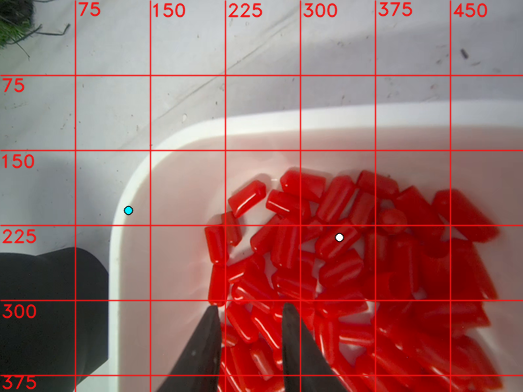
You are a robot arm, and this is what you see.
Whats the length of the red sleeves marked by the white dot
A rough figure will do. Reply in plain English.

Along its longest axis, the red sleeves marked by the white dot measures 23 mm.

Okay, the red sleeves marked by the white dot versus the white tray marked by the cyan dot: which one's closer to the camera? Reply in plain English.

Comparing the red sleeves marked by the white dot with the white tray marked by the cyan dot, the nearer to the camera is the white tray.

